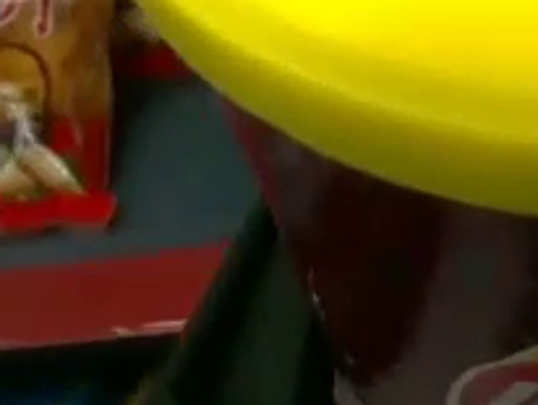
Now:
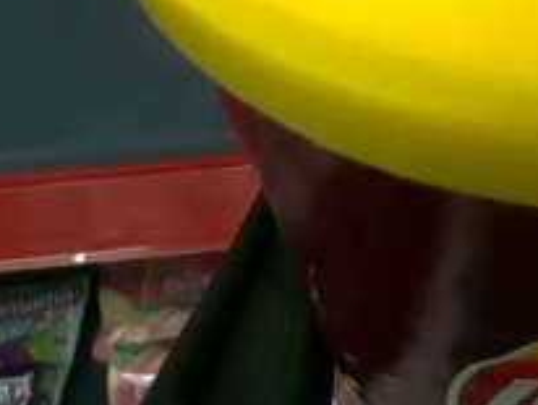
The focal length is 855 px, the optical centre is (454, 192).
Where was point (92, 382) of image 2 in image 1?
out of view
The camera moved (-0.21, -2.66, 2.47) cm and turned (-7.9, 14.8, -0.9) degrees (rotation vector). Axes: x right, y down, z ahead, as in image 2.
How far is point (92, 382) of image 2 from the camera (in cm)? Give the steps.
Same point in image 1: out of view, so can't triangulate
Estimated depth ≈ 71.3 cm
